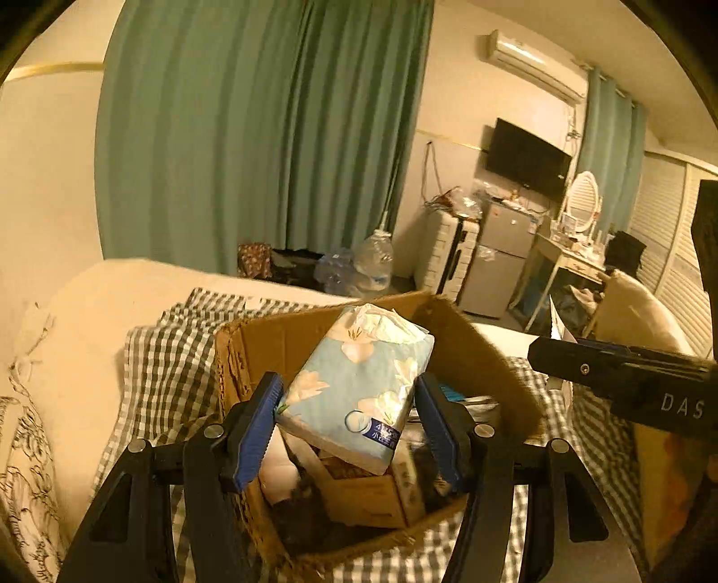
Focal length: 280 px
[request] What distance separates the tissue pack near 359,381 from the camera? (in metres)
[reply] 0.09 m.
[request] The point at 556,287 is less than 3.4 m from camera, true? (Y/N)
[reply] Y.
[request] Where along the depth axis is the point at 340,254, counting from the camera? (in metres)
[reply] 1.82 m.
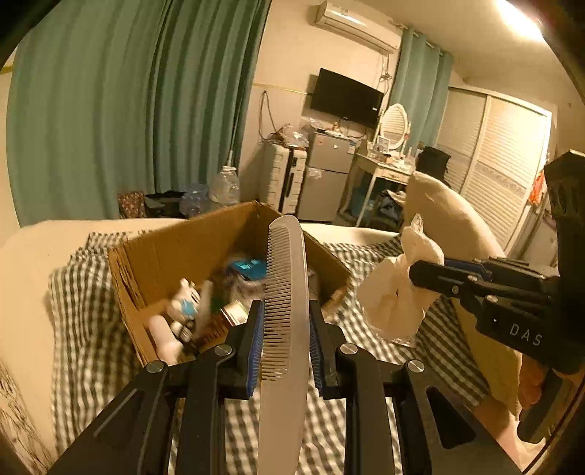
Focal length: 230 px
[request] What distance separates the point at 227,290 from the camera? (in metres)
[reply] 0.35 m.
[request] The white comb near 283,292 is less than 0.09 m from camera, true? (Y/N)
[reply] N.
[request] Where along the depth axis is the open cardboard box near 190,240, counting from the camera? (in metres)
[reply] 0.33 m.
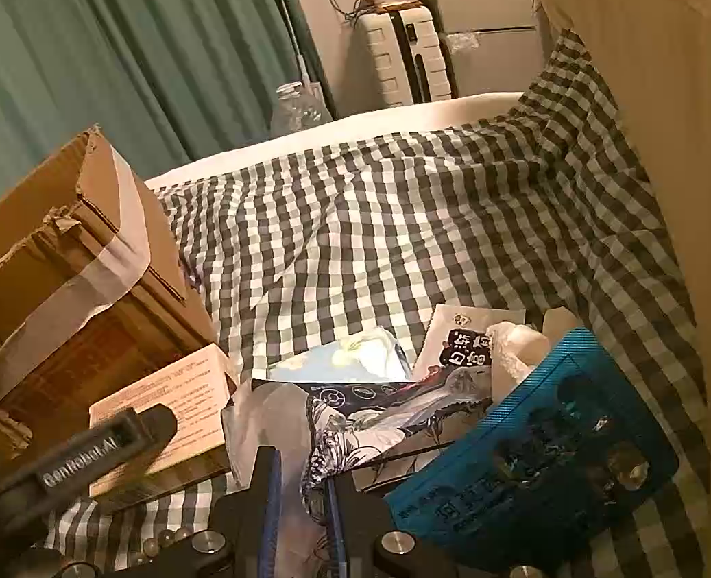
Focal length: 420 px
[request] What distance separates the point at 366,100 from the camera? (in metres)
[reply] 1.95 m.
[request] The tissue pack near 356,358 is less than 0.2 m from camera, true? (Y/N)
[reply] N.
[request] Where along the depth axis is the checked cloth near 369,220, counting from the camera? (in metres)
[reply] 0.33 m.
